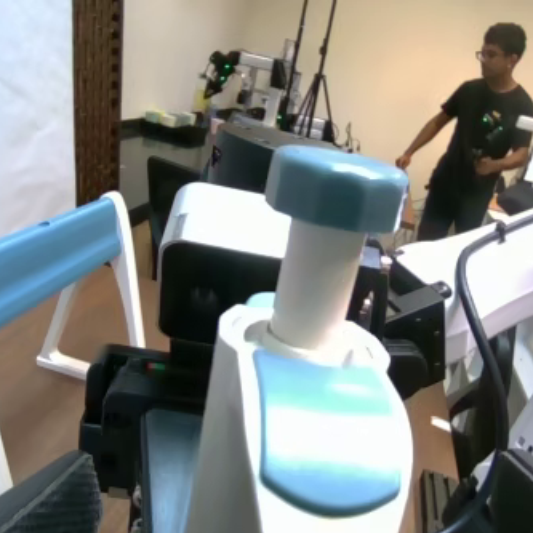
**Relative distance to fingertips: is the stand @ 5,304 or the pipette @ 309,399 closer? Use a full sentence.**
The jaws are nearer to one of the stand @ 5,304 and the pipette @ 309,399, namely the pipette.

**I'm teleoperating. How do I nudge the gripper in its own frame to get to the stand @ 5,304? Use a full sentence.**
The fingertips will meet the stand @ 5,304 after a gripper-frame move of 26.7 cm to the left, 14.2 cm down and 31.7 cm forward.

